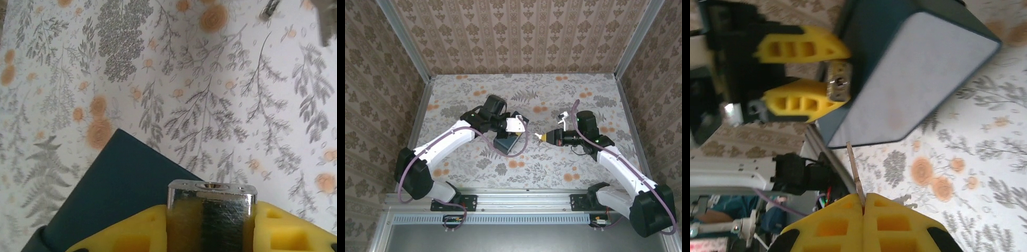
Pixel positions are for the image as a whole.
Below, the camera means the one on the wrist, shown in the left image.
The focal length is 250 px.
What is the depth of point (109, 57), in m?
0.374
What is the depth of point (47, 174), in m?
0.369
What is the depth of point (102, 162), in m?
0.120
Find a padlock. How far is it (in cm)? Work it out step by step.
Location: (211, 210)
Endpoints: (166, 228), (252, 234)
Size in pixels = sqrt((252 - 166)**2 + (234 - 228)**2) = 86 px
Real size ~ 2.5 cm
Depth = focal length * real size / size in pixels = 250 * 2.5 / 86 = 7.3 cm
